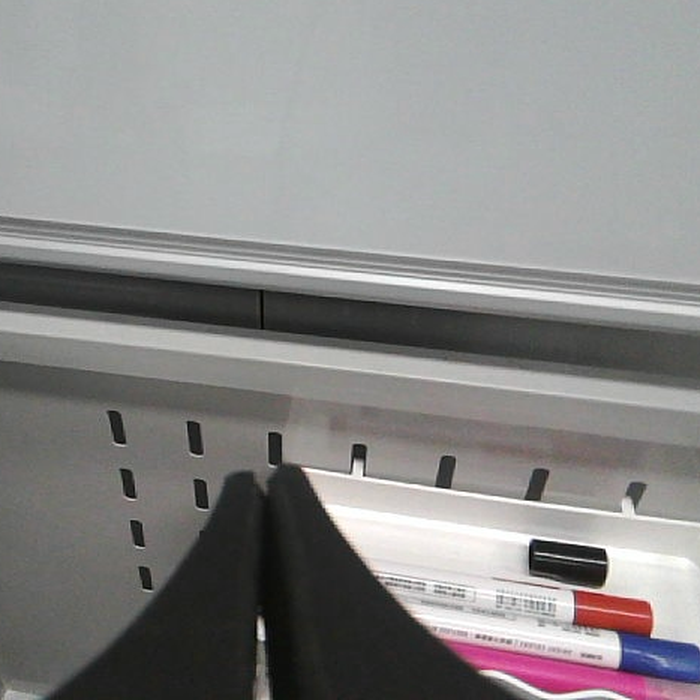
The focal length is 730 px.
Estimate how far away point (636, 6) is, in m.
0.205
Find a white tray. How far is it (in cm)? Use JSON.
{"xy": [685, 558], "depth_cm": 32.3}
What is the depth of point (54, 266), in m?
0.295
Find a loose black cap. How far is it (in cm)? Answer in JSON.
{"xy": [565, 561], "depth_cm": 32.6}
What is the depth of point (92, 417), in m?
0.361
